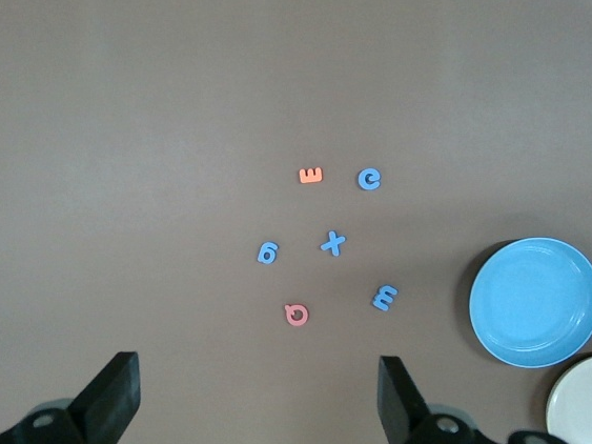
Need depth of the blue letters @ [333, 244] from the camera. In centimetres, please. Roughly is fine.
62cm

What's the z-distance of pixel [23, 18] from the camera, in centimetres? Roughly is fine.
58cm

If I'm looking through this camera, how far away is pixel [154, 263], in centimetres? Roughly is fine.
61cm

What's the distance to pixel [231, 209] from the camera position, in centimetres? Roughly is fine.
61cm

